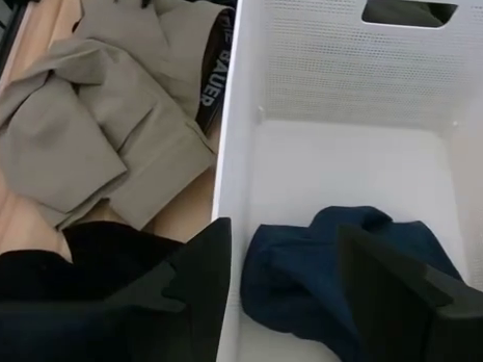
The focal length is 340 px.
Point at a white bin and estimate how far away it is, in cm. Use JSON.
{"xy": [417, 122], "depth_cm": 42.8}
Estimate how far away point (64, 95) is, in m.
0.393
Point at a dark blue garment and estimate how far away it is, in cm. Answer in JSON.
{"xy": [292, 295], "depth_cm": 31.1}
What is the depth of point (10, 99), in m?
0.399
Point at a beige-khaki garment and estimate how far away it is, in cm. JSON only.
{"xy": [101, 139], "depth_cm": 37.3}
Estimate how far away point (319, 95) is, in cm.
39.4
